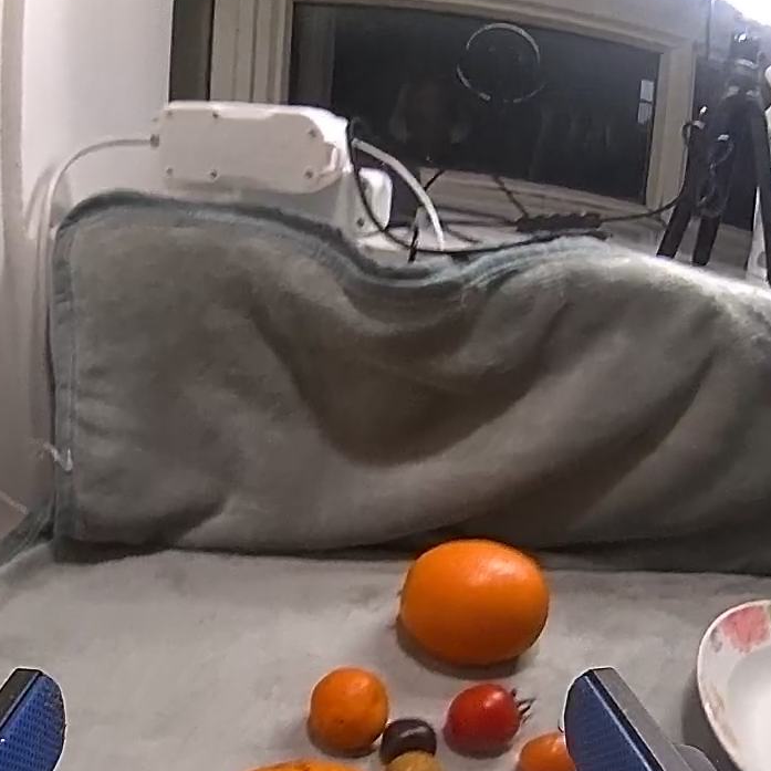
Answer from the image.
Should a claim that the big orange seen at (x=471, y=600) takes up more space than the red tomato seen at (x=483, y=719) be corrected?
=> No
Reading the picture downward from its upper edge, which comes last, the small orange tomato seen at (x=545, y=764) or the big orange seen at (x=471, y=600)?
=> The small orange tomato
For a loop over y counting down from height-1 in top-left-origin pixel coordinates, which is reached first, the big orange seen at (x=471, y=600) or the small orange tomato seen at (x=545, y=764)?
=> The small orange tomato
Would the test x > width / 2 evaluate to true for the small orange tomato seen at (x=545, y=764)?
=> Yes
